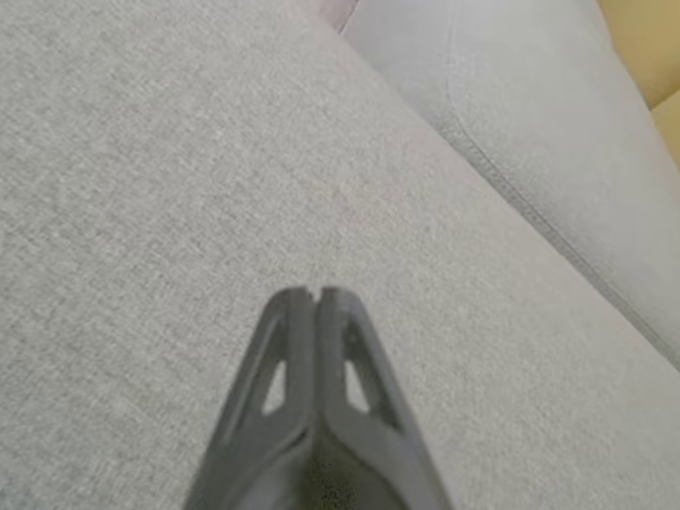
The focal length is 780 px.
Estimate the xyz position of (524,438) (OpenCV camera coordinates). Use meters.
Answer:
(0.066, 0.067, 0.287)

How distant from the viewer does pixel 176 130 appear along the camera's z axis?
244mm

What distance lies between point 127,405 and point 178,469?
0.02 m

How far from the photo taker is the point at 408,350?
0.27 m

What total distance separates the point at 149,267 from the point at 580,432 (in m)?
0.20

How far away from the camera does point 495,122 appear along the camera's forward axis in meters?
0.68

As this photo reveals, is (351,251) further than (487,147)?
No

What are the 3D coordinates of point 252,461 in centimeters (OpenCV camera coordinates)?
(-0.8, 2.0, 7.4)

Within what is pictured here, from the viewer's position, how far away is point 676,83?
170.1 cm

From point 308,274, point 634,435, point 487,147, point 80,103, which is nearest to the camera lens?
point 80,103

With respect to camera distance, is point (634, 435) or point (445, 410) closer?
point (445, 410)

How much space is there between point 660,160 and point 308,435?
108.2 centimetres

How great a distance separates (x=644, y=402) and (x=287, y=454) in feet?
1.21

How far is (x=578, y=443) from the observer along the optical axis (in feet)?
1.04

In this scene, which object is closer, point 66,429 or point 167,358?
point 66,429

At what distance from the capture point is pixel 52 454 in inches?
6.21

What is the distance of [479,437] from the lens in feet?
0.88

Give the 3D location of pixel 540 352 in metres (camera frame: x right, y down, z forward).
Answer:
(0.086, 0.042, 0.341)

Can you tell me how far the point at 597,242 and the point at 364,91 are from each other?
0.37m

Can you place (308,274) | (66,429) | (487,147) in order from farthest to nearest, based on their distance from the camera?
1. (487,147)
2. (308,274)
3. (66,429)

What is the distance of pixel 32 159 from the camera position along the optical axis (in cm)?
19.5

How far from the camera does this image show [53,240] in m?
0.19

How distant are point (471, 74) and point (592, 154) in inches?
6.06
